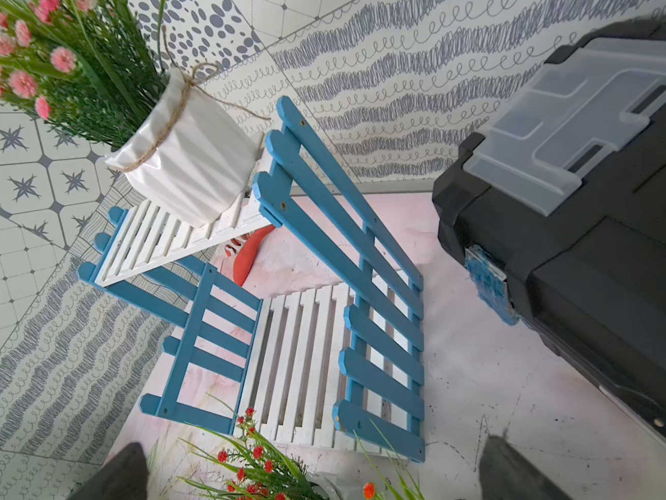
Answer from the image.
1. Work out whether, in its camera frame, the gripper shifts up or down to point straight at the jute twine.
In the picture, up.
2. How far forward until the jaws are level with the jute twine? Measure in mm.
It's 215 mm.
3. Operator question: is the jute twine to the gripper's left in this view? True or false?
true
